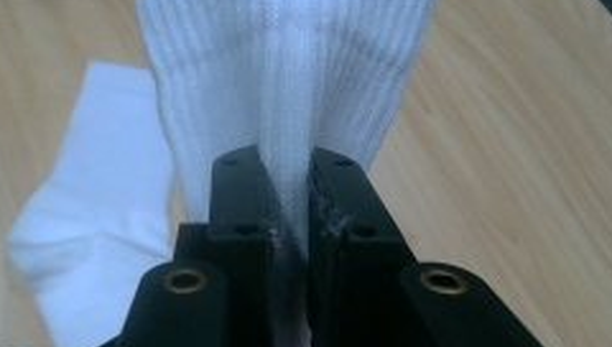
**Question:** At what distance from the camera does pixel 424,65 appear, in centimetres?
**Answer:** Pixel 424,65 sits about 40.6cm away.

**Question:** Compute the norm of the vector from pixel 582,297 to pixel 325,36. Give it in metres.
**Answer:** 0.303m

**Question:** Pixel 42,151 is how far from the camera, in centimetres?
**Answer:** Roughly 31.3cm.

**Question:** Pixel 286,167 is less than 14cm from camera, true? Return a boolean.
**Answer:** True

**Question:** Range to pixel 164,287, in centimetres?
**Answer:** Pixel 164,287 sits about 6.8cm away.

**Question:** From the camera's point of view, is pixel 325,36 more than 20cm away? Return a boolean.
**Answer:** False

